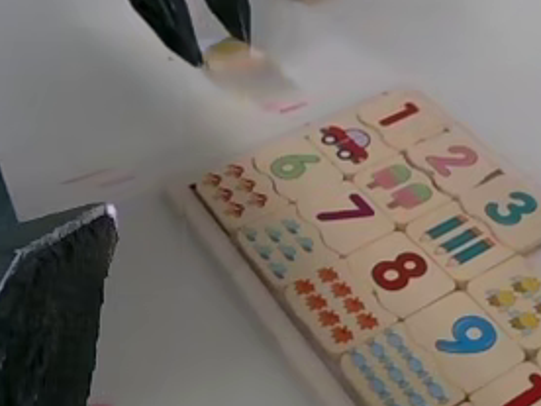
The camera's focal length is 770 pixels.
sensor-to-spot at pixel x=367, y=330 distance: 0.264 m
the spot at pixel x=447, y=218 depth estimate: 0.298 m
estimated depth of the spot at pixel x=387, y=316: 0.267 m
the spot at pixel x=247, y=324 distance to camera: 0.275 m
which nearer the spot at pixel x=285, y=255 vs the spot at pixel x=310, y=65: The spot at pixel x=285, y=255
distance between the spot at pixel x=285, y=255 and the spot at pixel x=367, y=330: 0.047 m
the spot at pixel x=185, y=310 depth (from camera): 0.283 m
